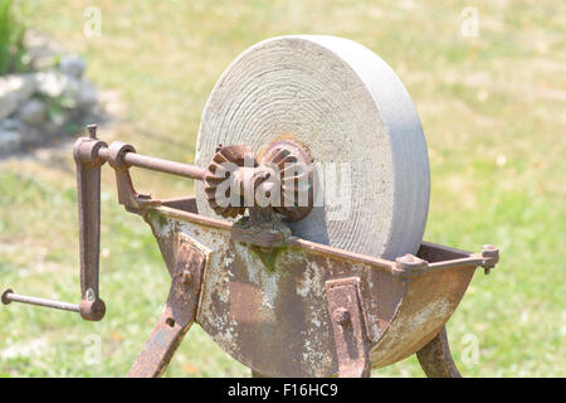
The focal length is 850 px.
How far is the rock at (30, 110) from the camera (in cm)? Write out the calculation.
Edge pixels: (18, 112), (46, 112)
True size ≈ 26.0 cm
Size in pixels = 46 − 18 = 28 px
Distance = focal length × true size ÷ size in pixels = 850 × 26.0 ÷ 28 = 789.3 cm
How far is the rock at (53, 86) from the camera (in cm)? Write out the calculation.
Edge pixels: (34, 79), (67, 79)
True size ≈ 30.7 cm
Size in pixels = 67 − 34 = 33 px
Distance = focal length × true size ÷ size in pixels = 850 × 30.7 ÷ 33 = 790.8 cm
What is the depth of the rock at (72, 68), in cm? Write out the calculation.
Edge pixels: (59, 60), (85, 70)
True size ≈ 26.9 cm
Size in pixels = √((85 − 59)² + (70 − 60)²) = 28 px
Distance = focal length × true size ÷ size in pixels = 850 × 26.9 ÷ 28 = 816.6 cm
